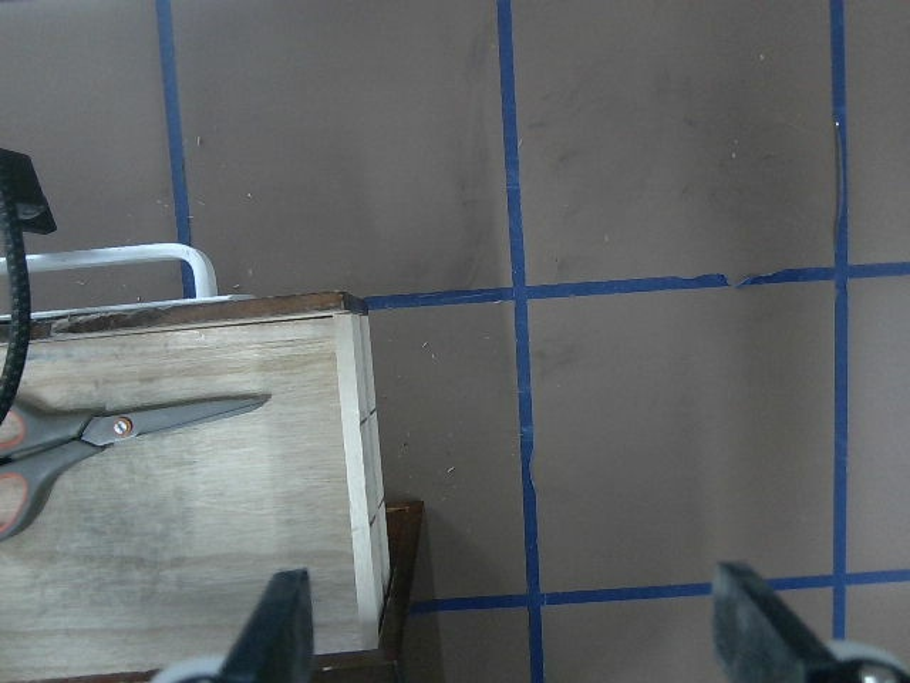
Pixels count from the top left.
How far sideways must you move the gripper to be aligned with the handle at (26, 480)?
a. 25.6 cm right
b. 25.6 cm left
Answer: b.
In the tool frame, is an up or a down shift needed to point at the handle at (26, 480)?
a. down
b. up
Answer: a.
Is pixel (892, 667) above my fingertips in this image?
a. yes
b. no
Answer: b.
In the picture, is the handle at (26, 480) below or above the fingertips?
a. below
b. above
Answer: b.
